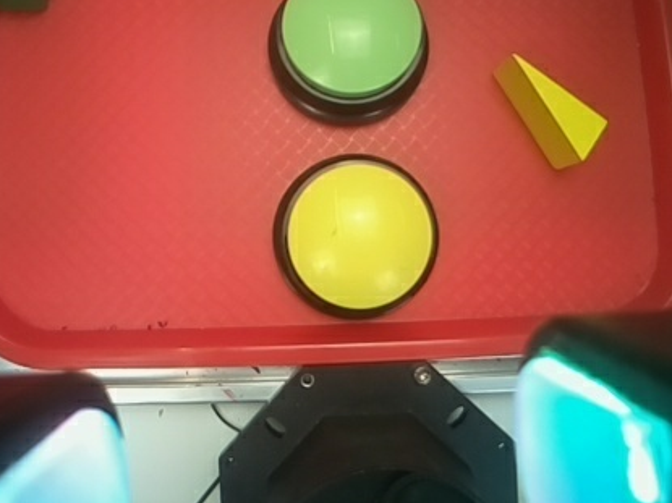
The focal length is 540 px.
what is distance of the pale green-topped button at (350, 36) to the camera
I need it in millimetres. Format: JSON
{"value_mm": 275}
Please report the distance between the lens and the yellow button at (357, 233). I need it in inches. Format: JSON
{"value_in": 11}
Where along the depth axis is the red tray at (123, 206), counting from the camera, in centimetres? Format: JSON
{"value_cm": 31}
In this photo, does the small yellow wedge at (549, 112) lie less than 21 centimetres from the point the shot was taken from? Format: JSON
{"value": false}
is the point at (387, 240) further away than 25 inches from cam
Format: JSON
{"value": false}
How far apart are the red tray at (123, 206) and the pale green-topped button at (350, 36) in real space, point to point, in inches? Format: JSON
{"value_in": 6}
